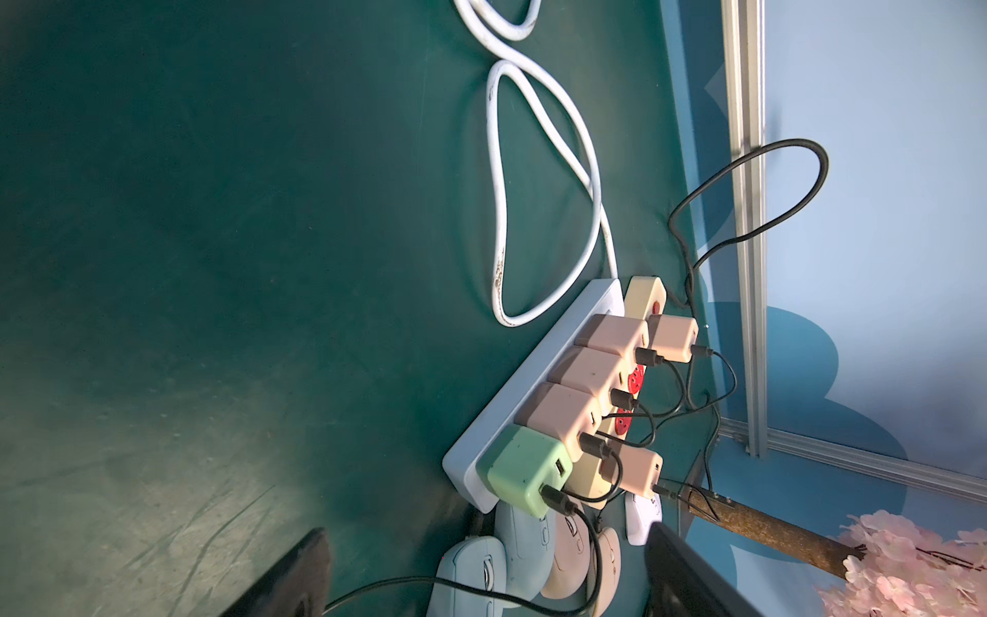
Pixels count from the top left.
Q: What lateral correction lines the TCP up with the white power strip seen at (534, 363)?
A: 1.4 inches to the right.
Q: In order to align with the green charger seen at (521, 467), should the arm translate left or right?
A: Right.
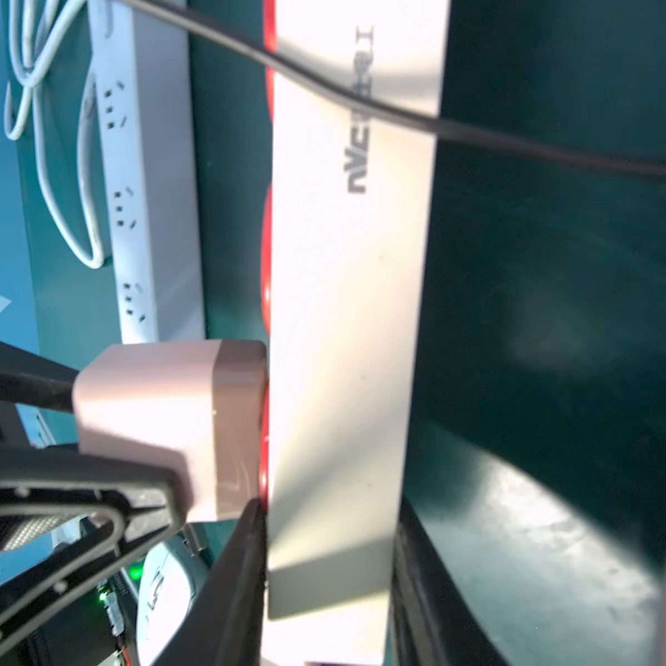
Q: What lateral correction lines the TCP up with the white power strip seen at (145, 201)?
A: 2.9 inches to the left.
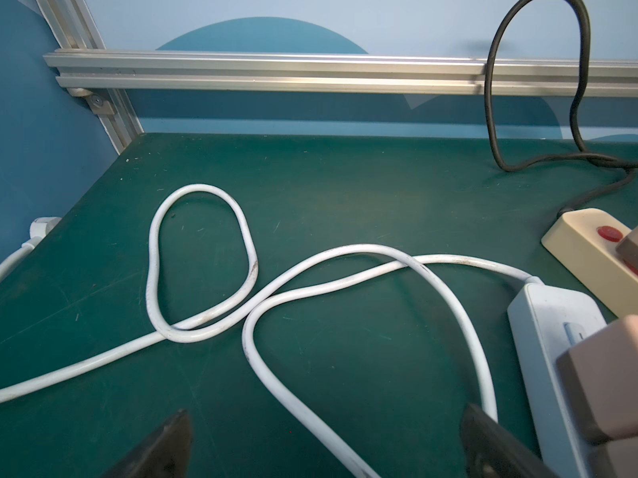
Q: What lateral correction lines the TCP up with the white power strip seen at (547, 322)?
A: 5.3 inches to the right.
